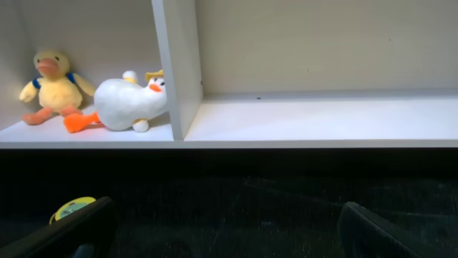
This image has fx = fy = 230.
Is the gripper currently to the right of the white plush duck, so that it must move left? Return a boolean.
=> True
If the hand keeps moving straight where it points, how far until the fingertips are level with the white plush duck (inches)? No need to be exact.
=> 9
